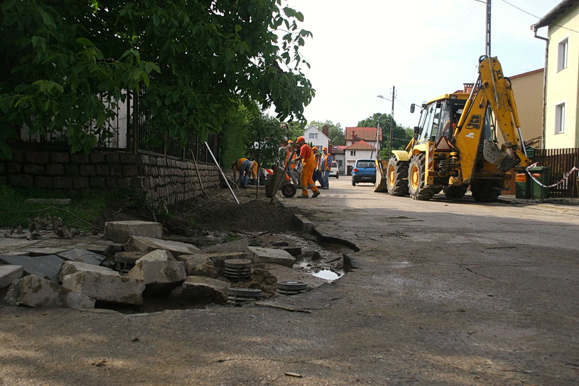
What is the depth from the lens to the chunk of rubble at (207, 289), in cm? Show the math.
Edges: (181, 287), (227, 294)
True size parallel to the image plane ≈ 32.8 cm
Size in the image = √((227 − 181)² + (294 − 287)²) = 47 px
Focal length ≈ 490 px
Distance from the camera = focal length × true size ÷ size in the image = 490 × 32.8 ÷ 47 = 342.0 cm
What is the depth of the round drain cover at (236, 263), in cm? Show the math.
Edges: (224, 263), (251, 263)
True size parallel to the image plane ≈ 22.5 cm
Size in the image = 251 − 224 = 27 px
Distance from the camera = focal length × true size ÷ size in the image = 490 × 22.5 ÷ 27 = 408.3 cm
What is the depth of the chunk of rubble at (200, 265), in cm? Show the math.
Edges: (179, 257), (217, 275)
True size parallel to the image plane ≈ 35.1 cm
Size in the image = √((217 − 179)² + (275 − 257)²) = 42 px
Distance from the camera = focal length × true size ÷ size in the image = 490 × 35.1 ÷ 42 = 409.5 cm
